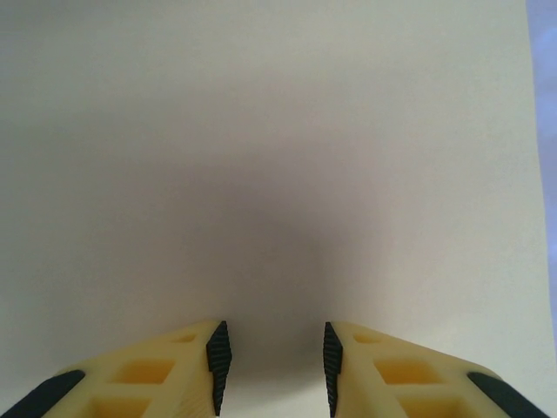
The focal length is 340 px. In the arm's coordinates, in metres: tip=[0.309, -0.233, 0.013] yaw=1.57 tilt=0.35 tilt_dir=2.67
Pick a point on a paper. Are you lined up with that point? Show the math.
Paper: at (277, 169)
Where the gripper would land: (275, 336)
Offset right in the picture ≈ 0.000 m
Offset up in the picture ≈ 0.046 m
Picture right, in the arm's axes = (cos(yaw), sin(yaw)) = (cos(1.57), sin(1.57)) = (0.001, 1.000)
Picture up, in the arm's axes = (-sin(yaw), cos(yaw)) = (-1.000, 0.001)
Move = offset right × picture right + offset up × picture up = 0.000 × (0.001, 1.000) + 0.046 × (-1.000, 0.001) = (-0.046, 0.000) m
Goal = tip + move = (0.309, -0.233) + (-0.046, 0.000) = (0.263, -0.233) m
Length of the move = √((-0.046)² + 0.000²) = 0.046 m
Lined up (within 0.02 m)? 0.046 ≥ 0.02, so no
